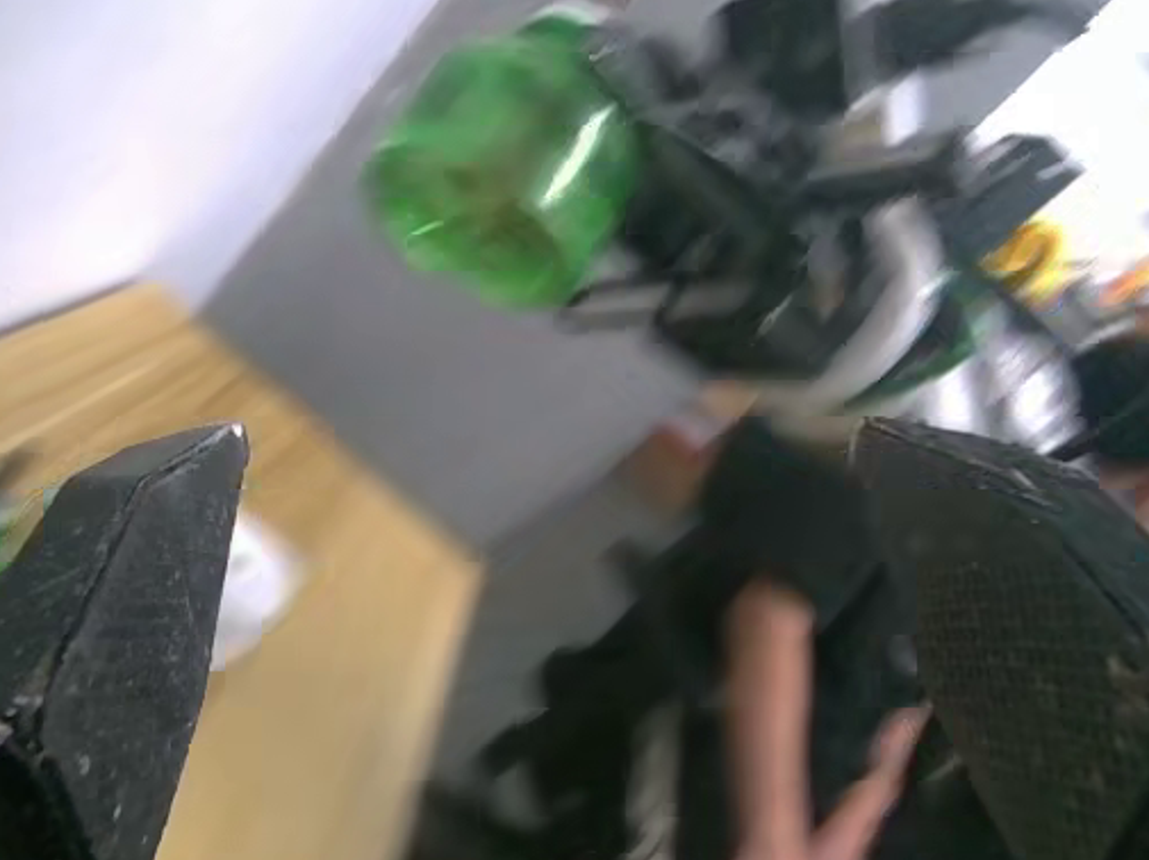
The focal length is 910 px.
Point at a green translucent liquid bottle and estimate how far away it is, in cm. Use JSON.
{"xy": [503, 180], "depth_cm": 17.5}
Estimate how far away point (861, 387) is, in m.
0.24
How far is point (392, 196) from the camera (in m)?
0.19
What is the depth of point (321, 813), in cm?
36.0
